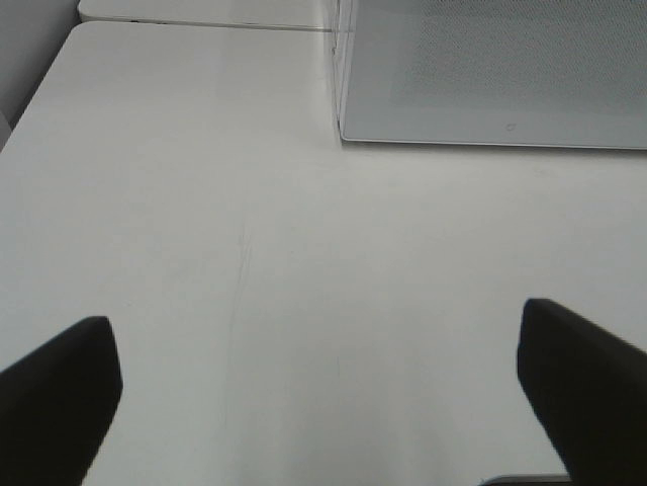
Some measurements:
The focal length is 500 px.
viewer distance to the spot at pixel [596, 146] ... 54 cm
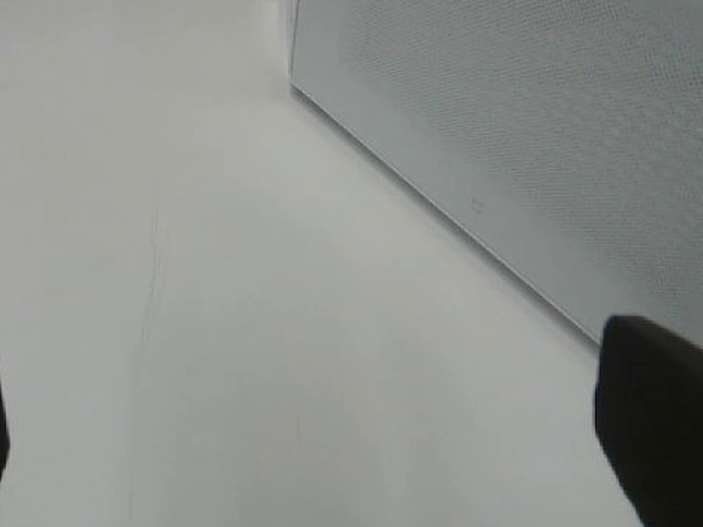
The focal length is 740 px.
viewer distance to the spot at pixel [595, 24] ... 33 cm
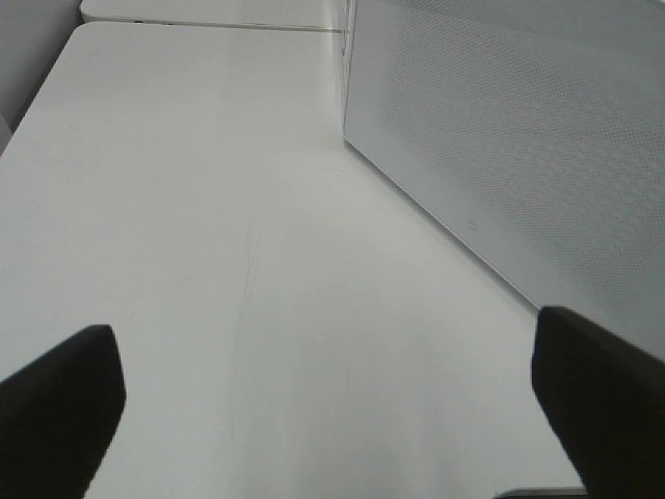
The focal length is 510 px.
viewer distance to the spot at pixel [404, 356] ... 39 cm
